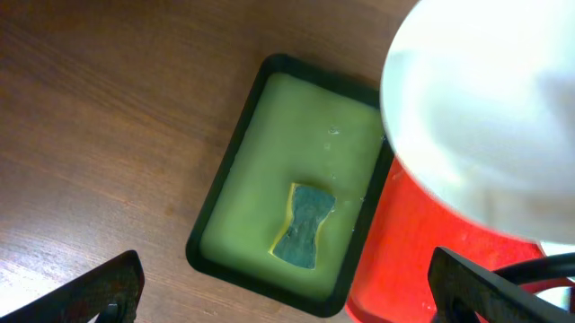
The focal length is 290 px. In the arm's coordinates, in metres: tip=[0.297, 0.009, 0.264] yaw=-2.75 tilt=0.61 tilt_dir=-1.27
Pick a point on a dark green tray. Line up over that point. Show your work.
Dark green tray: at (280, 63)
Spot straight below the gripper: (273, 222)
Error right in the image ≈ 0.005 m
Error up in the image ≈ 0.197 m
Image right, in the arm's axes = (cos(yaw), sin(yaw)) = (cos(-2.75), sin(-2.75)) = (-0.924, -0.382)
Image up, in the arm's axes = (-sin(yaw), cos(yaw)) = (0.382, -0.924)
Move = error right × image right + error up × image up = 0.005 × (-0.924, -0.382) + 0.197 × (0.382, -0.924) = (0.071, -0.184) m
New position = tip + move = (0.297, 0.009) + (0.071, -0.184) = (0.368, -0.175) m
Length of the move = √(0.071² + (-0.184)²) = 0.197 m
Already lined up (within 0.02 m)? 0.197 ≥ 0.02, so no
